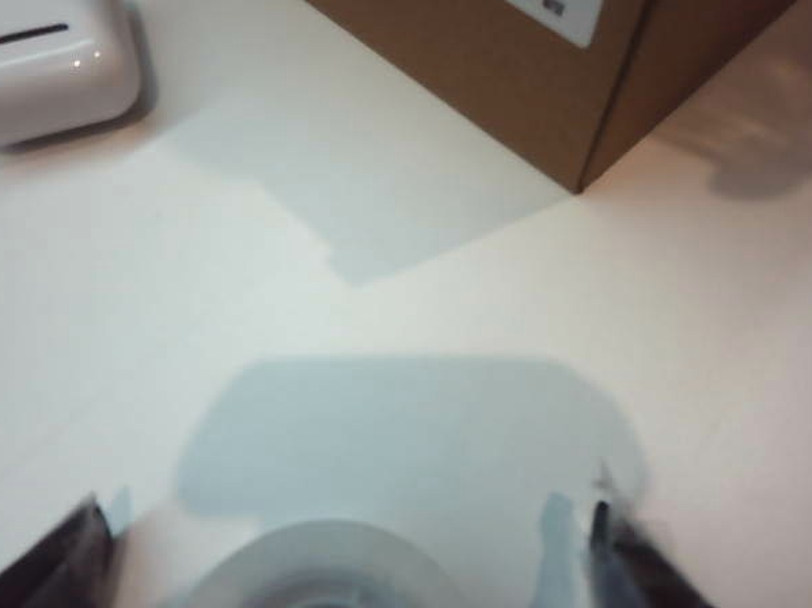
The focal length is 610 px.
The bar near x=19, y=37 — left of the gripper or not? yes
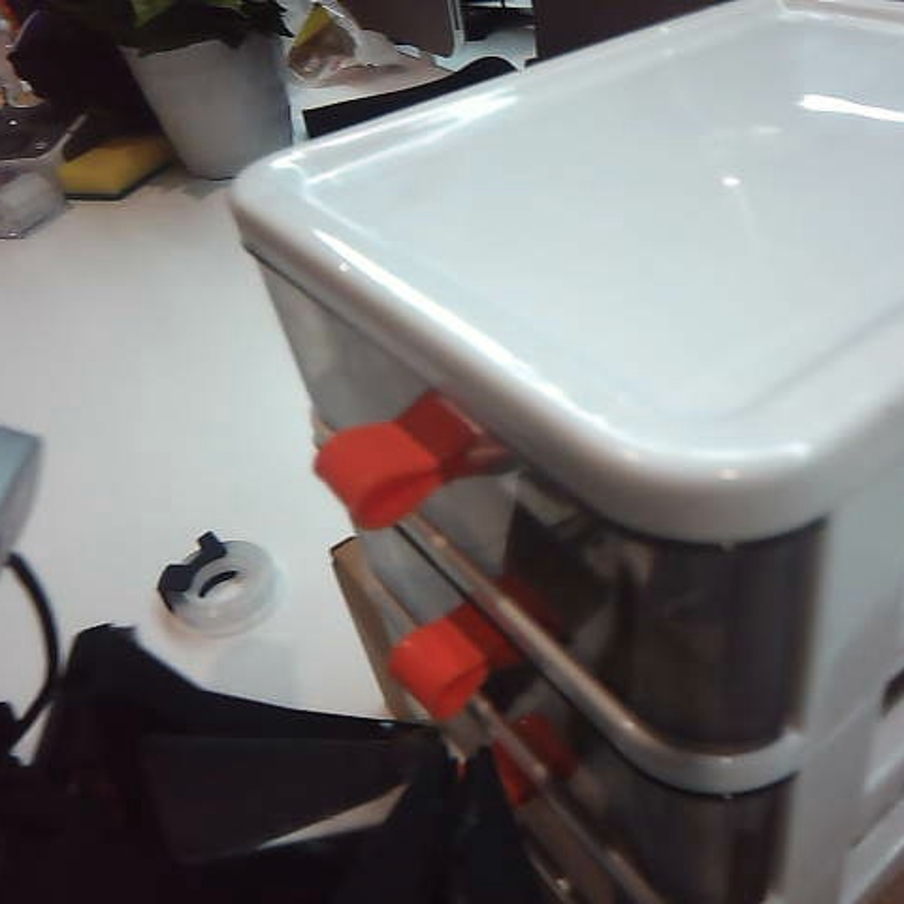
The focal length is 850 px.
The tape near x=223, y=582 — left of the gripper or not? yes
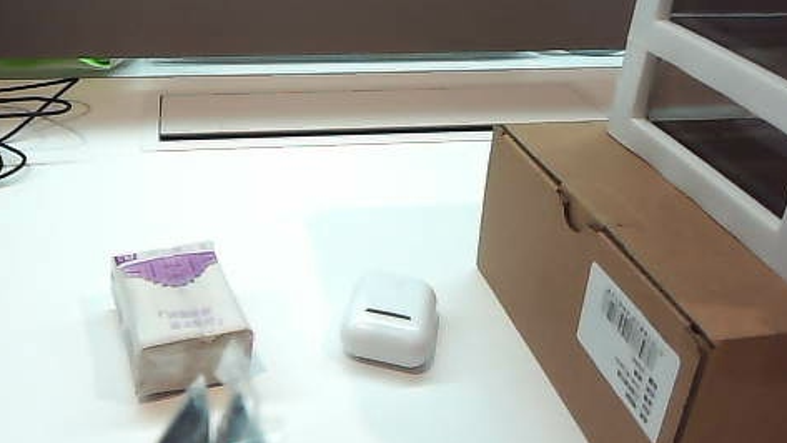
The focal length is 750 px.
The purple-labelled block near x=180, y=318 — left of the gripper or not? yes
